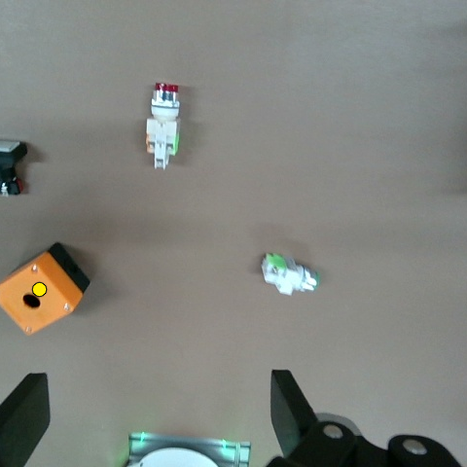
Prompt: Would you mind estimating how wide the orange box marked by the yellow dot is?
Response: 100 mm

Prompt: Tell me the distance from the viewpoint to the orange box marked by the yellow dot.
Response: 434 mm

